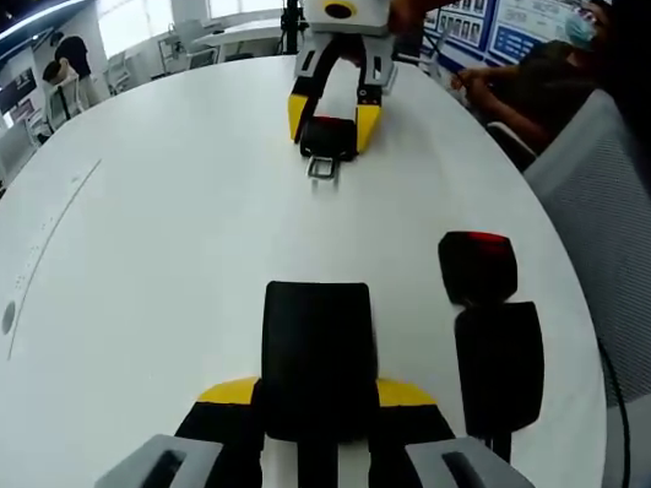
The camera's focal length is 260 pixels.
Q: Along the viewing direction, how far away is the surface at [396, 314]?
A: 14.3 centimetres, roughly.
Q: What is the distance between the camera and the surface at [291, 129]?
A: Maybe 23.9 centimetres.
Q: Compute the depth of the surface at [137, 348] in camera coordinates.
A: About 11.9 centimetres from the camera.
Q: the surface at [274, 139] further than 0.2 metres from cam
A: Yes.
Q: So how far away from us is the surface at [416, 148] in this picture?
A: Close to 25.0 centimetres.
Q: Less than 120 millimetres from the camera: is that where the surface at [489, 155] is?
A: No.
